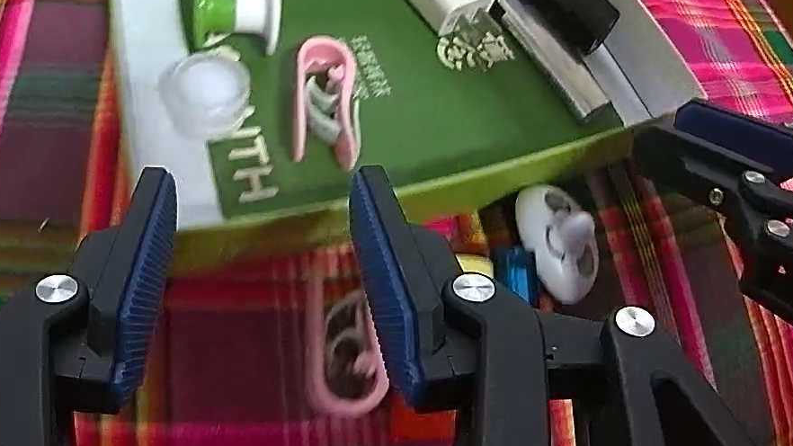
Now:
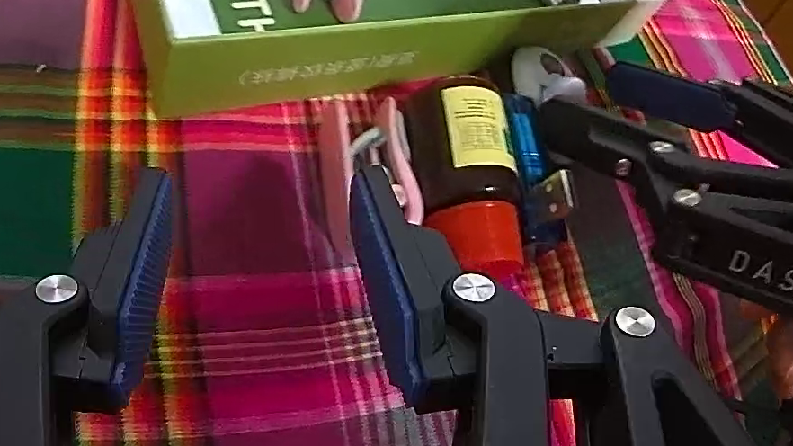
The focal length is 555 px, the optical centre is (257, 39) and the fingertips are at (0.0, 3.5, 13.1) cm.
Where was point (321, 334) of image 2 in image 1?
out of view
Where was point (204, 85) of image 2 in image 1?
[194, 248]
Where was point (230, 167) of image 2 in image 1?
[215, 326]
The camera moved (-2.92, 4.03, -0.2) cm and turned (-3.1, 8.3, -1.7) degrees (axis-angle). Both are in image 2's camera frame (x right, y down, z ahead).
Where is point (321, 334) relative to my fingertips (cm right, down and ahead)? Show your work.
Same point in image 1: out of view, so can't triangulate
Depth by eye ≈ 12.7 cm
Right of the camera ≈ 1.6 cm
Down from the camera ≈ 7.5 cm
Offset = (right, down, depth) - fingertips = (1.6, 7.5, 12.7) - (0.0, 3.5, 13.1) = (1.6, 4.0, -0.4) cm
Between the fingers? no
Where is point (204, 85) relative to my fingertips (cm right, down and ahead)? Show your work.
Same point in image 1: (194, 248)
Lens distortion: too large to triangulate
Depth by eye ≈ 14.8 cm
Right of the camera = (x - centre x) · depth / focal length = (204 - 257) · 14.8 / 555 = -1.4 cm
Down from the camera = (y - centre y) · depth / focal length = (85 - 39) · 14.8 / 555 = 1.2 cm
Offset = (right, down, depth) - fingertips = (-1.4, 1.2, 14.8) - (0.0, 3.5, 13.1) = (-1.4, -2.3, 1.7) cm
Between the fingers? no
